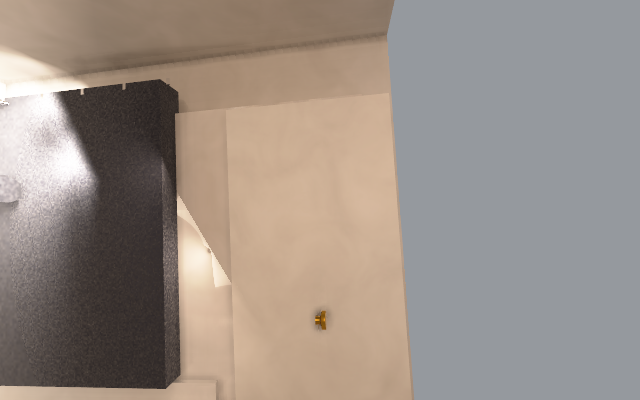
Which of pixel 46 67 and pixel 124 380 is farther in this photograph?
pixel 46 67

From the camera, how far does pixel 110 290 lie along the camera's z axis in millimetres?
1520

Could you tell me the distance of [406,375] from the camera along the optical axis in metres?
1.357

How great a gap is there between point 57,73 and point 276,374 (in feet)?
8.659

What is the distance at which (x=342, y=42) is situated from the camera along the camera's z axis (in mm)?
1682

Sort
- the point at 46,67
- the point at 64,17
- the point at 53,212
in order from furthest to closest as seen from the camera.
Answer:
the point at 46,67, the point at 53,212, the point at 64,17

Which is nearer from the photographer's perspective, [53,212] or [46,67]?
[53,212]

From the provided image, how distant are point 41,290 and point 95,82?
4.897 ft

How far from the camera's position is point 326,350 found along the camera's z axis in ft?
4.627

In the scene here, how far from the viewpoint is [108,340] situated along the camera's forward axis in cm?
150.4

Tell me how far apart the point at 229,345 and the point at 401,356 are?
1033 millimetres

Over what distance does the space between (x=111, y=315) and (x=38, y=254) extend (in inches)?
25.34

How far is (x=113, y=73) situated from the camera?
1.862 m

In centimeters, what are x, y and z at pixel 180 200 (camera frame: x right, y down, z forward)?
(-92.2, 0.3, 164.1)

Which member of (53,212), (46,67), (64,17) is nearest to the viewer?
(64,17)

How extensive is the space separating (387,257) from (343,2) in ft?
4.732

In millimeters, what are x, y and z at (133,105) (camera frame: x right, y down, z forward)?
(-1180, -598, 1571)

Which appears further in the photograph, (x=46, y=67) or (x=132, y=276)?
(x=46, y=67)

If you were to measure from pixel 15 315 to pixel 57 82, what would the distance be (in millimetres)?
1675

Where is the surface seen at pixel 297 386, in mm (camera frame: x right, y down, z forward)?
(-128, 1064, 1417)

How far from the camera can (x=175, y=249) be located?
5.258 ft

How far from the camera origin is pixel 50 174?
1610 millimetres

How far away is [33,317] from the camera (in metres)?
1.568
